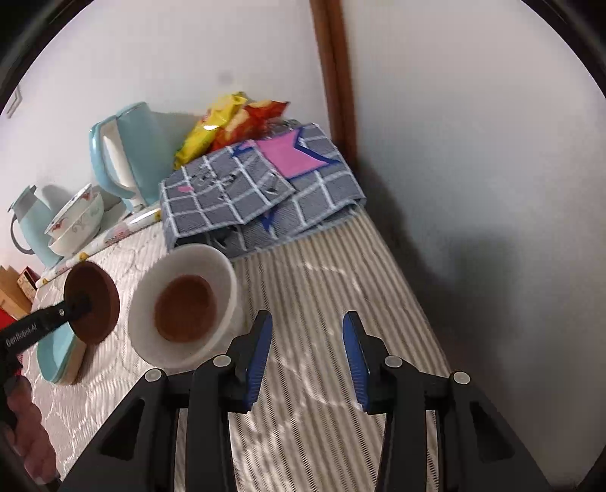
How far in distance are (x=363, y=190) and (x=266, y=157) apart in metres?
0.339

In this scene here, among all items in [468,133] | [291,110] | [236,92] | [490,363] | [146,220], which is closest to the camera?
[468,133]

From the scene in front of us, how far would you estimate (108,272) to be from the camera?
0.298 m

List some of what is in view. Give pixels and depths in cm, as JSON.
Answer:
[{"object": "white bowl", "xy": [182, 302], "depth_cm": 20.4}, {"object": "folded checked cloth", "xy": [258, 189], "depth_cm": 28.7}]

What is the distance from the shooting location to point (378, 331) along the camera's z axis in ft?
0.642

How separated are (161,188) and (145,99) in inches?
10.90

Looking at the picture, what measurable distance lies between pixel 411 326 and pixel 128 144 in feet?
1.591

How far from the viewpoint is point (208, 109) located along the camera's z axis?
1.192 ft

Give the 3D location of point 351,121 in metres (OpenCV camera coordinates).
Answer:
(0.100, -0.313, 0.462)

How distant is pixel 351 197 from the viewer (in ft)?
0.816

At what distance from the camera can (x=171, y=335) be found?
18.7 centimetres

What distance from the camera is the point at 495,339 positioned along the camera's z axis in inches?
8.75

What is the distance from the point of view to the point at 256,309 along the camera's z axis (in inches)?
8.91

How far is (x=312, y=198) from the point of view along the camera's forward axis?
26.9 cm

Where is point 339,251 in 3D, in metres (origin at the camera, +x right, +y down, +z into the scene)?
(0.036, -0.008, 0.257)

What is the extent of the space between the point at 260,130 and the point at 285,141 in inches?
2.70

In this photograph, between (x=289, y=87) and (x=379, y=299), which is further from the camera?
(x=289, y=87)

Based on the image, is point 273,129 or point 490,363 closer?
point 490,363
